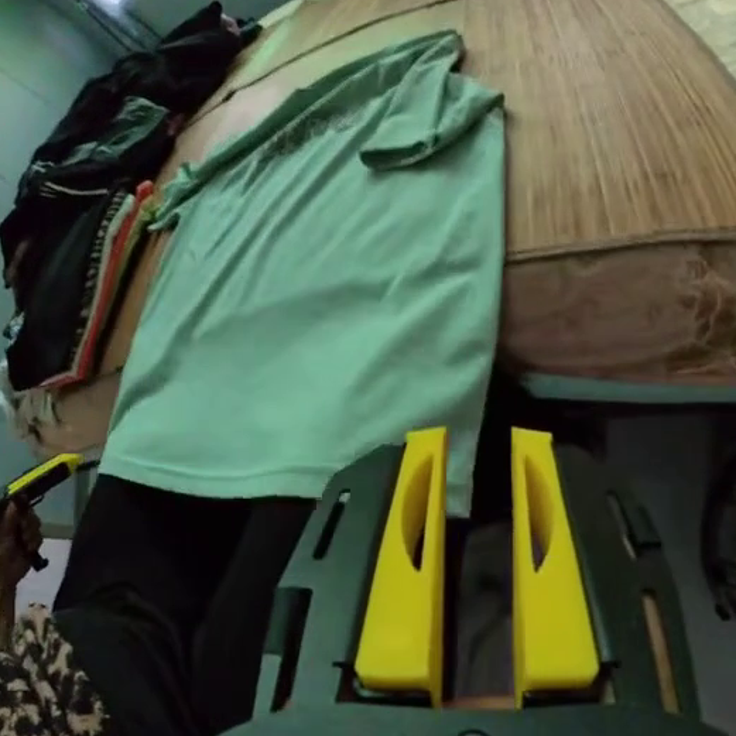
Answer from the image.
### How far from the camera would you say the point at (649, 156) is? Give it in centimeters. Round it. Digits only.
27

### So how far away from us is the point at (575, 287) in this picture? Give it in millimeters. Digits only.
280

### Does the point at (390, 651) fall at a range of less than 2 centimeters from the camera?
No

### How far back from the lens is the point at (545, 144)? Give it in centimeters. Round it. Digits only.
33

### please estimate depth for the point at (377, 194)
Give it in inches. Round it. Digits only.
16

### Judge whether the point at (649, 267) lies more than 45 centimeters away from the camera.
No

